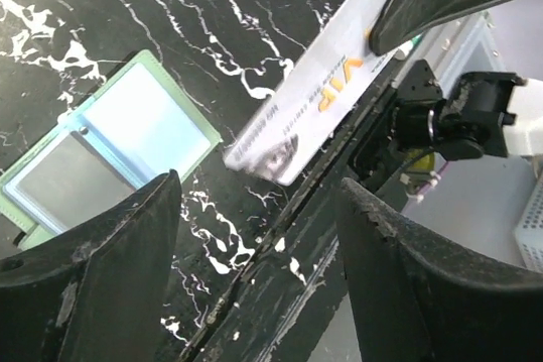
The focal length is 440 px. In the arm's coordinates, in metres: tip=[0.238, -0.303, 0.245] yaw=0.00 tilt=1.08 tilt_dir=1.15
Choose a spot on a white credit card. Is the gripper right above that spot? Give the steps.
White credit card: at (291, 126)
Going straight down, the gripper lands at: (80, 162)
Offset right in the picture ≈ 0.025 m
Offset up in the picture ≈ 0.018 m
Picture right, in the arm's axes = (cos(yaw), sin(yaw)) = (cos(0.00), sin(0.00)) = (1.000, 0.000)
Picture up, in the arm's axes = (-sin(yaw), cos(yaw)) = (0.000, 1.000)
Move = offset right × picture right + offset up × picture up = 0.025 × (1.000, 0.000) + 0.018 × (0.000, 1.000) = (0.025, 0.018) m
Target = tip + move = (0.238, -0.303) + (0.025, 0.018) = (0.263, -0.285) m
Distance to move = √(0.025² + 0.018²) = 0.031 m
Lined up (within 0.02 m)? 0.031 ≥ 0.02, so no
